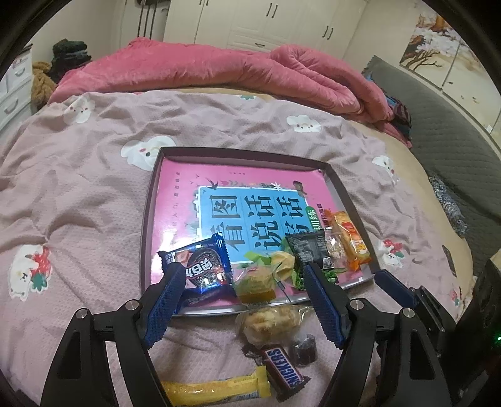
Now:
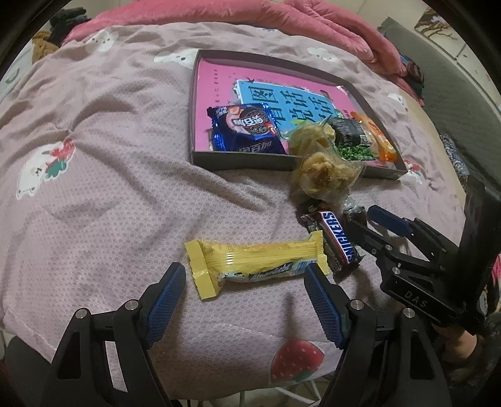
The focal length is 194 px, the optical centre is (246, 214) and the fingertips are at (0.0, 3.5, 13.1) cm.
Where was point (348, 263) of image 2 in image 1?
[290, 388]
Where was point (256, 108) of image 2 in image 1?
[207, 248]
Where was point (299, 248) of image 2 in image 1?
[238, 386]
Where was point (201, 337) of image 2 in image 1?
out of view
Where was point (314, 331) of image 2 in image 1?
out of view
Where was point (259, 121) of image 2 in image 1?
[207, 267]
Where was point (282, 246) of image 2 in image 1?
[221, 386]
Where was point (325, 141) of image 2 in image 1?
[272, 291]
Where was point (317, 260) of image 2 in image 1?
[257, 390]
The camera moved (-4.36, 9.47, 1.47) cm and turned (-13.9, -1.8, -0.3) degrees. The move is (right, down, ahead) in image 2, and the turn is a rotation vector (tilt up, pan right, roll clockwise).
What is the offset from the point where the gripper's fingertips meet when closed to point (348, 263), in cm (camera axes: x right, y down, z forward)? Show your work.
Same point in image 1: (290, 388)
Lens distortion: significant, but it mostly cancels in the depth
Corrected for the turn = (290, 388) rotated by (13.9, 1.8, 0.3) degrees = (288, 318)
Disparity in x = 288 - 348 = -60 px
Pixels from centre = 288 - 246 = 42 px
Depth = (focal length × move right - pixels from centre × move ahead) / disparity = (194 × (-4.36) - 42 × 1.47) / (-60) = (-845.84 - 61.74) / (-60) = -907.58 / (-60) = 15.1 cm
Right of the camera ≈ 9.0 cm
Down from the camera ≈ 4.4 cm
Offset = (right, down, depth) - fingertips = (9.0, 4.4, 15.1) - (0.0, 3.5, 13.1) = (9.0, 0.9, 2.0) cm
Between the fingers? no
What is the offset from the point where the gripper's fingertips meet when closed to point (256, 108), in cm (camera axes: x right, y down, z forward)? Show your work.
Same point in image 1: (207, 248)
Lens distortion: too large to triangulate
Estimated depth ≈ 17.6 cm
Right of the camera ≈ 1.0 cm
Down from the camera ≈ -10.8 cm
Offset = (right, down, depth) - fingertips = (1.0, -10.8, 17.6) - (0.0, 3.5, 13.1) = (1.0, -14.3, 4.5) cm
Between the fingers? no
